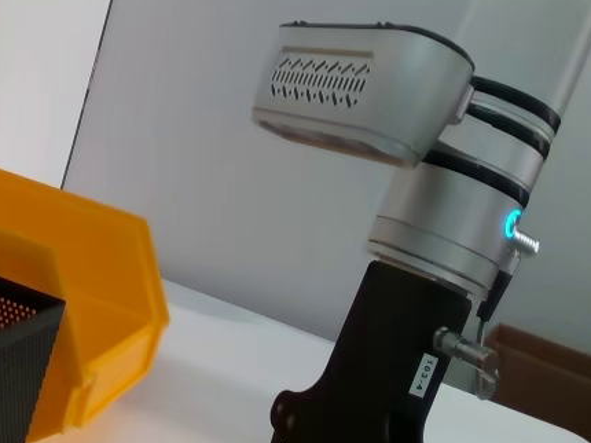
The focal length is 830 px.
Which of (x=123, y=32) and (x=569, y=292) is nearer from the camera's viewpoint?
(x=123, y=32)

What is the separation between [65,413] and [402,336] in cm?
18.1

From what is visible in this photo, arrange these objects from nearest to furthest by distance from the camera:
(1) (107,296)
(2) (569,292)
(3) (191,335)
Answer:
(1) (107,296) → (3) (191,335) → (2) (569,292)

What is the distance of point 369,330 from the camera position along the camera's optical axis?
0.362 m

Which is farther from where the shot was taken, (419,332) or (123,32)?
(123,32)

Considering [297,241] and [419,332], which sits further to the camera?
[297,241]

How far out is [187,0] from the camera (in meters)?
0.871

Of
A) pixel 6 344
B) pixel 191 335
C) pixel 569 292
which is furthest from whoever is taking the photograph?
pixel 569 292

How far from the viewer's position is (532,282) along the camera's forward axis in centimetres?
266.5

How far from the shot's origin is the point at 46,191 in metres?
0.542

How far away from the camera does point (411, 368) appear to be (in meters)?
0.356

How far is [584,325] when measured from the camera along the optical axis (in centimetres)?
266.5

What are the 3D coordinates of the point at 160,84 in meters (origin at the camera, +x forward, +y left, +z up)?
(0.885, 0.144, 0.146)

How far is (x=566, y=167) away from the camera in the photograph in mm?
2603

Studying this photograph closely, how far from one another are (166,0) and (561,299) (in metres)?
2.086

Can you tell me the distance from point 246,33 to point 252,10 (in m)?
0.024

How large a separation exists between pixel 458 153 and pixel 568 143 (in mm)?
2365

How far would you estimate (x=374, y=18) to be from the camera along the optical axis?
2.767 feet

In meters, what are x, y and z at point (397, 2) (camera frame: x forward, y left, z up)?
(0.837, -0.102, 0.219)

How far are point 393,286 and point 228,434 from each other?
0.794 ft

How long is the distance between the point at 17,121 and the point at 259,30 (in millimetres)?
259

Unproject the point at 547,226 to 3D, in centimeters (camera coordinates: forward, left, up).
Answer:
(263.7, -78.1, -1.4)

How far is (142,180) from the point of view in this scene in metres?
0.899
